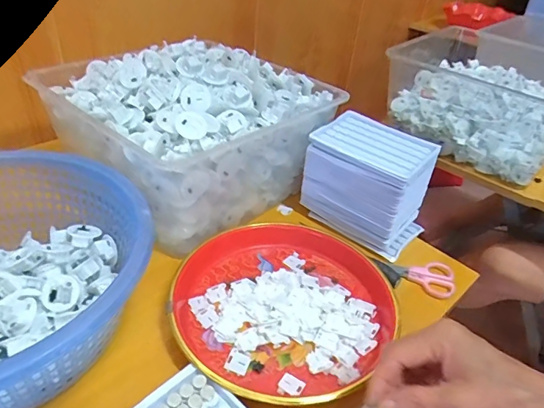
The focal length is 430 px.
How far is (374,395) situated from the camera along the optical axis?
311 millimetres

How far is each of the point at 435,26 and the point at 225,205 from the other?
1.17 metres

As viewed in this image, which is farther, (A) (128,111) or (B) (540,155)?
(B) (540,155)

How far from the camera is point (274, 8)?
3.810 ft

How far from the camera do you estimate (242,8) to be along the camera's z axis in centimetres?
90.6

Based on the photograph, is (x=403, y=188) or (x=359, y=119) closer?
(x=403, y=188)

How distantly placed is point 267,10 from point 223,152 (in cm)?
89.3

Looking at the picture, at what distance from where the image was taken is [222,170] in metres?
0.45

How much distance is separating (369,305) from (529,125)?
47.6 cm

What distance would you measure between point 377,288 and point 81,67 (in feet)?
1.52

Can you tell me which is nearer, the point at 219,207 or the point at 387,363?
the point at 387,363

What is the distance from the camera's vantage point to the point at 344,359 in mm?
391

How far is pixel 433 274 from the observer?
0.51 metres

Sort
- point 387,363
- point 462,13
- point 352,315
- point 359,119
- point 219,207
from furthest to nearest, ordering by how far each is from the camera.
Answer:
point 462,13 → point 359,119 → point 219,207 → point 352,315 → point 387,363

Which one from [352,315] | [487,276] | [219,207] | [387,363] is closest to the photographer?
[387,363]

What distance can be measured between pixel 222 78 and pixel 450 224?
41.66 inches

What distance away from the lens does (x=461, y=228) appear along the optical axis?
132.8cm

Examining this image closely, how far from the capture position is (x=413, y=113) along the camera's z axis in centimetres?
73.2

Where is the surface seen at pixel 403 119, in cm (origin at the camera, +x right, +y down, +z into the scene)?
(23.0, -14.7, 74.6)

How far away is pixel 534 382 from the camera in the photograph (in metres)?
0.28

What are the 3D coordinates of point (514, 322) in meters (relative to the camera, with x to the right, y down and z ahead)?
(0.661, 0.323, 1.163)

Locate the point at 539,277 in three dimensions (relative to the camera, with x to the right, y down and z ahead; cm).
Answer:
(44.7, 12.2, 71.0)

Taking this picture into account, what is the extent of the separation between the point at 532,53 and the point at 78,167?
2.497ft
